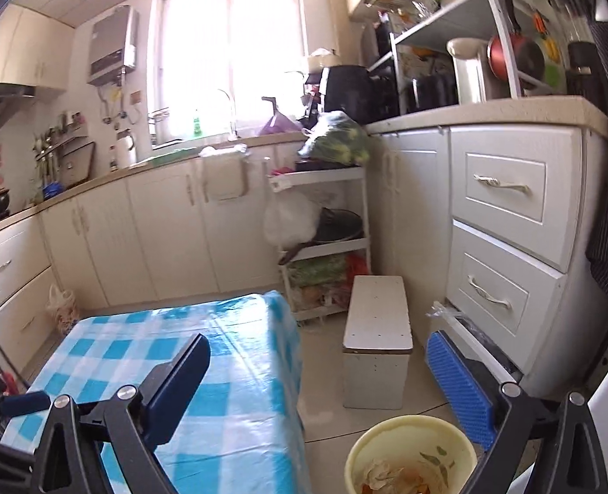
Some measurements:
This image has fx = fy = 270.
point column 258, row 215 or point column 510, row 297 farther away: point column 258, row 215
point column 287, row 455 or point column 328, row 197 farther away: point column 328, row 197
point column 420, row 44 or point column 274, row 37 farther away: point column 274, row 37
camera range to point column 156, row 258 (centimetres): 119.0
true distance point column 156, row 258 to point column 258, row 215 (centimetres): 56.9
